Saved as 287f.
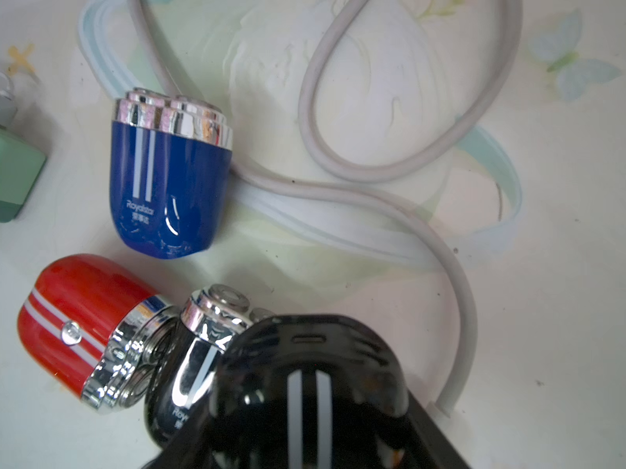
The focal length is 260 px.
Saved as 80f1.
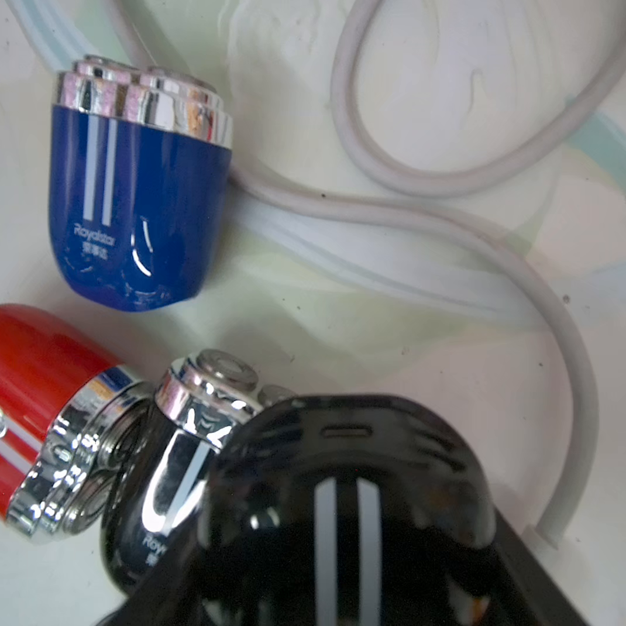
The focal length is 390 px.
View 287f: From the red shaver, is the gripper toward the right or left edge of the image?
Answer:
right
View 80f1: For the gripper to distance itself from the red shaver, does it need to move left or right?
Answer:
right
